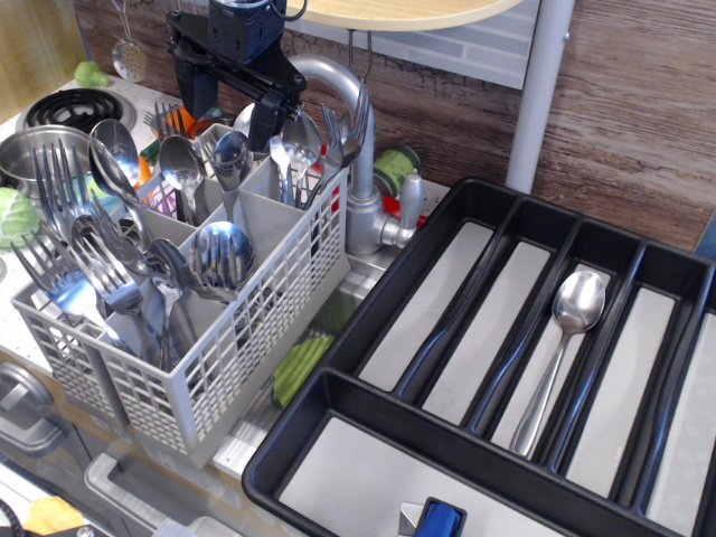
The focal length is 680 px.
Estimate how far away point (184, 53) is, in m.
0.438
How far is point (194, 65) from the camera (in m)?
0.440
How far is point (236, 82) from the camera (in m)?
0.441
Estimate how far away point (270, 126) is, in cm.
44.2
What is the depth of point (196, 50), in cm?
44.2
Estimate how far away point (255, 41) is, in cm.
41.4
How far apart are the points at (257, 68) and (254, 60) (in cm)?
0.8
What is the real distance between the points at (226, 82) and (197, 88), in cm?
2.7
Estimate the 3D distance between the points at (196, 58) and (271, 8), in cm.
6.5
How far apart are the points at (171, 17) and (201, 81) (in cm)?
4.5
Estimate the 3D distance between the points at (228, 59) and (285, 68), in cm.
3.5
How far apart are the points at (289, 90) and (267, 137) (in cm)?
3.5
